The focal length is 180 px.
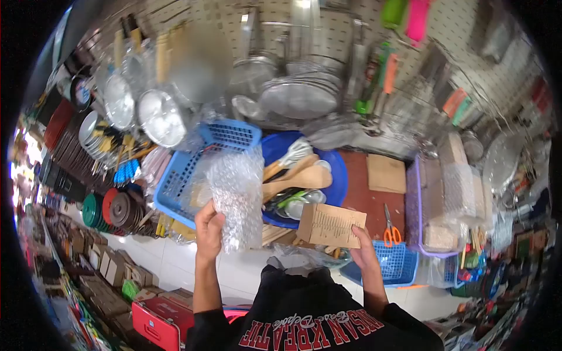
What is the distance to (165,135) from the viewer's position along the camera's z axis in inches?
17.57

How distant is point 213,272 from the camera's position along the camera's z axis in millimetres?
298

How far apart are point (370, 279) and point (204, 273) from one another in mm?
369

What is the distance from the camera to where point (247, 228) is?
26.2 centimetres

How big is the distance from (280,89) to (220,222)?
0.261m

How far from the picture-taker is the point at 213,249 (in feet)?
0.810

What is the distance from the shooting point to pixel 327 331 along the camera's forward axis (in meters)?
0.201

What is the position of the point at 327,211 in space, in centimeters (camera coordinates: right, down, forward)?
(7.9, 6.9, 35.5)

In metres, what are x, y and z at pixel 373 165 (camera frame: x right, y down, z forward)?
(0.383, -0.050, 0.744)

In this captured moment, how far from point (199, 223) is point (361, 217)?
1.076ft

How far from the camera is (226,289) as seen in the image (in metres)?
1.287

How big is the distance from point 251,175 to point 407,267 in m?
1.164

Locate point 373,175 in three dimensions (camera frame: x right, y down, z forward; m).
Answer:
(0.371, -0.006, 0.727)

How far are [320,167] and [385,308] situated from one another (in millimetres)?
507

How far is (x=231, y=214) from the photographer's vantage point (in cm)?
25.2

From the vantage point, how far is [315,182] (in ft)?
2.040

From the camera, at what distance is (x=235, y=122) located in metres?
0.654
